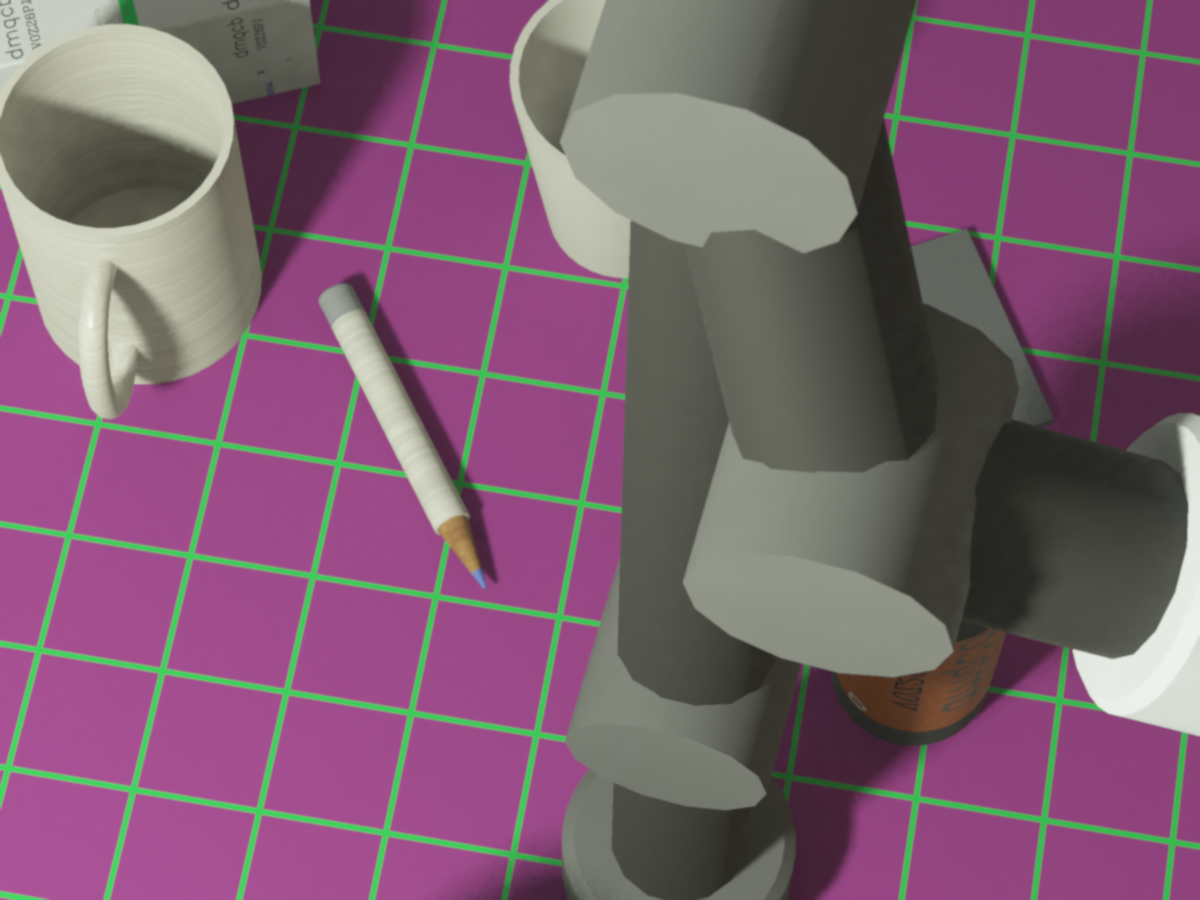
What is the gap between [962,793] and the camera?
3.886ft

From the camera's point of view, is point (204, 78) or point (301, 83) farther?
point (301, 83)

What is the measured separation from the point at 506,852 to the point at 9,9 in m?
0.35

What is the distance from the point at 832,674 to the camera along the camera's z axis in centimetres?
119.9

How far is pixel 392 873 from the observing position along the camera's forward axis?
3.843 ft

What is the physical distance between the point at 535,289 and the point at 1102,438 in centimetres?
21.3

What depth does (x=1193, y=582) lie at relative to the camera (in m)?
0.74

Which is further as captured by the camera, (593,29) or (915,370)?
(593,29)

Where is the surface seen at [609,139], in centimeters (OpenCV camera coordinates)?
(0.2, -6.0, 66.4)

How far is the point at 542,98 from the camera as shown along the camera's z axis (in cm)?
123.0

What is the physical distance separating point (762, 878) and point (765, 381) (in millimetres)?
455

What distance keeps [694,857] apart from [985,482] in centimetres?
37.9

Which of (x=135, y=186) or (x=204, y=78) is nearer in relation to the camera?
(x=204, y=78)

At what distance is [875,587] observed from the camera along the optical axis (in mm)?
713

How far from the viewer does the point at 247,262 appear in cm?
122.5

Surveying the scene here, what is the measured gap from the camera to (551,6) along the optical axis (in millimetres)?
1202

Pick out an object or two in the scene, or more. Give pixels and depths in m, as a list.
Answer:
- mug (124, 165): 1.259 m

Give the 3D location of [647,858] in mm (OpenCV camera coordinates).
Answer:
(15, 130, 1098)
